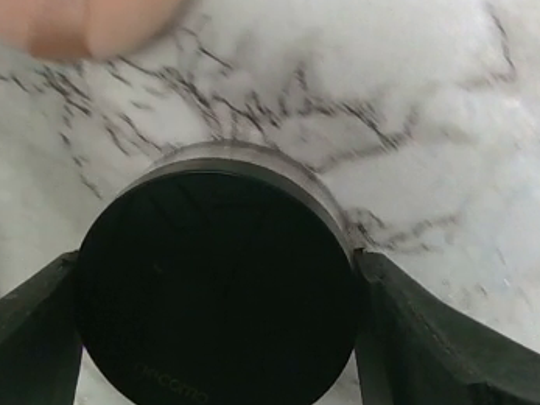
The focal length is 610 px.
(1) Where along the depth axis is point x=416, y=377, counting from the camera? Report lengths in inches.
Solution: 3.8 in from the camera.
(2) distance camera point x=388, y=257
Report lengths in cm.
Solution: 15.3 cm or so.
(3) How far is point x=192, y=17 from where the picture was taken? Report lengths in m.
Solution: I'd estimate 0.139 m.
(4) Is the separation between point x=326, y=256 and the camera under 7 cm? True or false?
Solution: false
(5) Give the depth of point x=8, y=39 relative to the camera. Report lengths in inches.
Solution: I'd say 5.2 in.
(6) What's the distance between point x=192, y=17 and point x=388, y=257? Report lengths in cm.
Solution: Roughly 7.5 cm.
